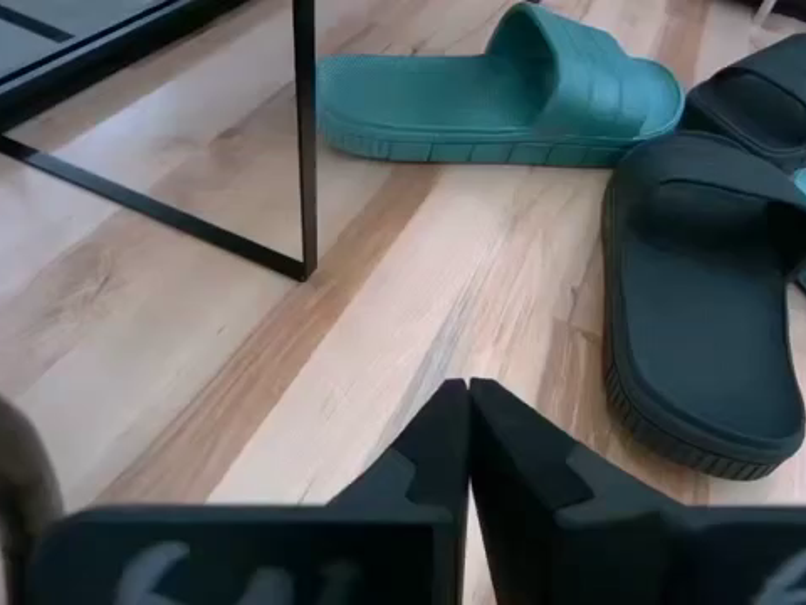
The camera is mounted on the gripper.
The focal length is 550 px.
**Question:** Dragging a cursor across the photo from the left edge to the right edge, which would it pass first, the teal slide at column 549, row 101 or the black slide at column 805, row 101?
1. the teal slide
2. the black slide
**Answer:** 1

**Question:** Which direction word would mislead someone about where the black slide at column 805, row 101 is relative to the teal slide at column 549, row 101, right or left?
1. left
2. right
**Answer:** 1

